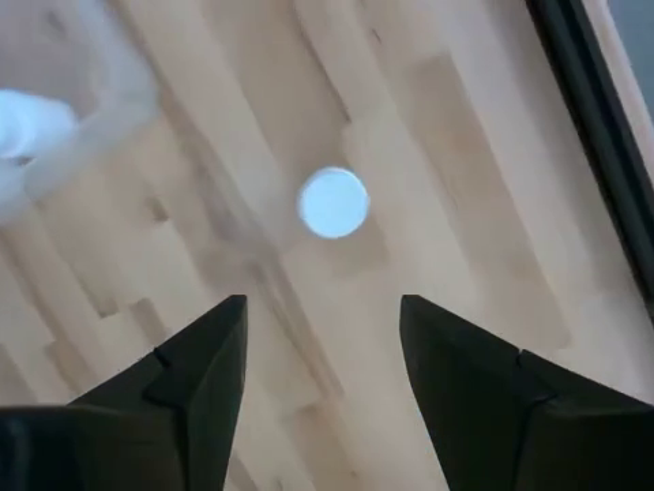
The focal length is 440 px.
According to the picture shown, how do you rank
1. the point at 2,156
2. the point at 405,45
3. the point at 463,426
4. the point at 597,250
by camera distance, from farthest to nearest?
the point at 597,250, the point at 405,45, the point at 2,156, the point at 463,426

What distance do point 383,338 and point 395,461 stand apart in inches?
4.22

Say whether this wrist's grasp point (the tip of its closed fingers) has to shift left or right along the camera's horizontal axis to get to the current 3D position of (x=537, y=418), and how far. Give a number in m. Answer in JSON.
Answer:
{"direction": "right", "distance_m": 0.025}

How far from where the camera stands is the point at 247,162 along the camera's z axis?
12.17 inches

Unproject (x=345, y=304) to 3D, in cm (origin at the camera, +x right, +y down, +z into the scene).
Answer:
(1.3, 4.4, 33.1)

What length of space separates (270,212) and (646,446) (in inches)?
11.21

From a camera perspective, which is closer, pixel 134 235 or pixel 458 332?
pixel 458 332

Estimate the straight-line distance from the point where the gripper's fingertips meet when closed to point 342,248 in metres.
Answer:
0.213

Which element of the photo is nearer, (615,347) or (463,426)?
(463,426)

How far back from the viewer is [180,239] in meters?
0.321

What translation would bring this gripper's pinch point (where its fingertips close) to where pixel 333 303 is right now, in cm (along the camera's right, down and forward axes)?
(0.2, 2.5, 22.1)

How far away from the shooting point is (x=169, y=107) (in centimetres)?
30.1

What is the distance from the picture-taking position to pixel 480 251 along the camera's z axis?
1.053ft

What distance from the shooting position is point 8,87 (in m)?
0.298

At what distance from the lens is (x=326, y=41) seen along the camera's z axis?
11.59 inches

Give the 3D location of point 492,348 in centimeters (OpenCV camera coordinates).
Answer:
(2.8, 1.7, 7.7)

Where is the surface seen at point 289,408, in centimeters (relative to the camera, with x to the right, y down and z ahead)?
(-3.0, 12.9, 35.1)

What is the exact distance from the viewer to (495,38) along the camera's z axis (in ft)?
0.982

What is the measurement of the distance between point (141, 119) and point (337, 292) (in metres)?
0.187

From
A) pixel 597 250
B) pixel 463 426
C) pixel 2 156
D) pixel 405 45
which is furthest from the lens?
pixel 597 250

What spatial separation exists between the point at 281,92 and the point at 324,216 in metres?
0.110

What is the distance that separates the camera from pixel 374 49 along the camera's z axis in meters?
0.297

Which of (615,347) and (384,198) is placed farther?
(615,347)

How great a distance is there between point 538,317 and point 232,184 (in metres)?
0.241

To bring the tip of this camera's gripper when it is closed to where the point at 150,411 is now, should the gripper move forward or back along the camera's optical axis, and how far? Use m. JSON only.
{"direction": "back", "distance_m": 0.054}

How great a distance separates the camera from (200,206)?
12.45 inches

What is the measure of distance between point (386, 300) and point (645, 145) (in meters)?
0.207
